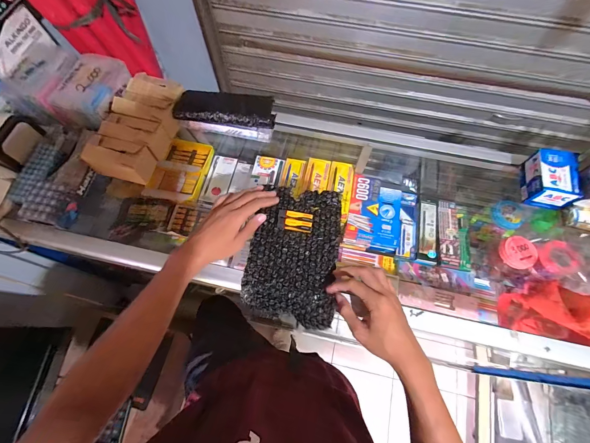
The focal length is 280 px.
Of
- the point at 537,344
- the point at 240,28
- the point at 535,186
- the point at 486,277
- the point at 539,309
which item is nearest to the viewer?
the point at 537,344

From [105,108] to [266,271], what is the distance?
41.8 centimetres

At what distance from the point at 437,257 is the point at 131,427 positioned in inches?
33.35

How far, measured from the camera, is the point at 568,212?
1.575 feet

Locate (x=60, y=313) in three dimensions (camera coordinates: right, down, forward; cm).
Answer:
(-65.0, 25.6, 77.1)

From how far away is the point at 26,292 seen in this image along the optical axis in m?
0.688

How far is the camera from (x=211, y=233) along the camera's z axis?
418 millimetres

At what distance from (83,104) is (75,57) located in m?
0.106

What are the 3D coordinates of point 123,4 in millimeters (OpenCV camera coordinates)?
(-388, -489, 628)

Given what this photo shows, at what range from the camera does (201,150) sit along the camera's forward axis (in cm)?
77.6

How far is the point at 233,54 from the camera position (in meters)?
0.859

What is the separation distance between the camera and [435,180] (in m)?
0.763

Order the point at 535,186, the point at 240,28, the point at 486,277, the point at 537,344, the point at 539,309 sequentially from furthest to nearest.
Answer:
the point at 240,28 > the point at 486,277 > the point at 539,309 > the point at 535,186 > the point at 537,344

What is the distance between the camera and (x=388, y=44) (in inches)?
29.92

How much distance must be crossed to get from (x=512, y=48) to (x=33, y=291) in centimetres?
134.1

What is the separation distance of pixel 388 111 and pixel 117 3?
797 mm

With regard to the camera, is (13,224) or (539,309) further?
(539,309)

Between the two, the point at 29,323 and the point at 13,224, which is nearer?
the point at 13,224

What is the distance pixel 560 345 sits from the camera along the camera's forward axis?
0.413m

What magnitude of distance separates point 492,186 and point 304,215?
578mm

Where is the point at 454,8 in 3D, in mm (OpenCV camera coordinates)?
(373, -500, 652)

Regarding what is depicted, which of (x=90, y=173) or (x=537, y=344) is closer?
(x=537, y=344)

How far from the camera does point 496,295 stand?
65.3 centimetres
